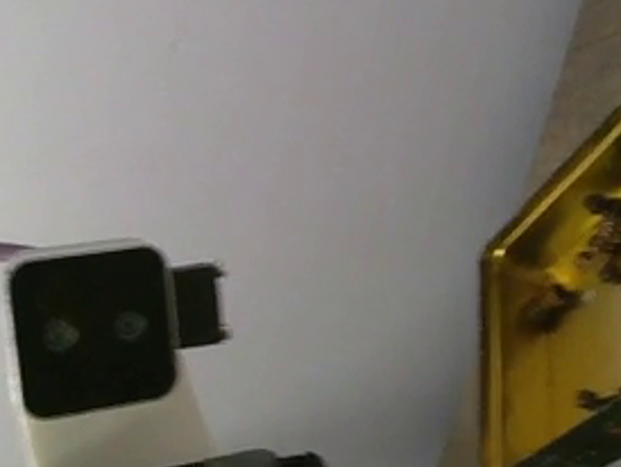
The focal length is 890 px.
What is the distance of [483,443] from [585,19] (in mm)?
346

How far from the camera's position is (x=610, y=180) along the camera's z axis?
0.53m

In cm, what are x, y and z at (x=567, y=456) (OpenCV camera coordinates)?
(13.5, 11.7, 47.3)

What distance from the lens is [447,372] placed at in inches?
30.66

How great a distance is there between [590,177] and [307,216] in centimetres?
27.0

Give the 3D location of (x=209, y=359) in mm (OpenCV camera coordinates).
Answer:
(-85, 105, 738)

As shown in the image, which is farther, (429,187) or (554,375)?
(429,187)

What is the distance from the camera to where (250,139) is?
734mm

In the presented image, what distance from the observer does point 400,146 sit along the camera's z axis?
2.492 feet

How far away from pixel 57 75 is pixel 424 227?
33.2 centimetres

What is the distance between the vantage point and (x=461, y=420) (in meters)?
0.70

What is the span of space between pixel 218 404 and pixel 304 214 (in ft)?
0.57

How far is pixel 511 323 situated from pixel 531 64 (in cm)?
28.3

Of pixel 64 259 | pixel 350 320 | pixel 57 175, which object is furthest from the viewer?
pixel 350 320

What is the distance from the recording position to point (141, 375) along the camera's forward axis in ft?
0.75

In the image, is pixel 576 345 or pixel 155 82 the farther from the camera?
pixel 155 82

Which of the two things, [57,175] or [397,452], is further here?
[397,452]

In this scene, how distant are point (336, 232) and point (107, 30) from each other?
9.90 inches

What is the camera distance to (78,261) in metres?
0.23

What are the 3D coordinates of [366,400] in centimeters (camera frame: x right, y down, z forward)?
(4.7, 14.3, 76.6)

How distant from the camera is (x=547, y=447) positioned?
469 mm

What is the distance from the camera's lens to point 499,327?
58.9 centimetres

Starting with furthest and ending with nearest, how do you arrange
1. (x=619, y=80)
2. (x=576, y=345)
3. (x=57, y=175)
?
(x=57, y=175)
(x=619, y=80)
(x=576, y=345)
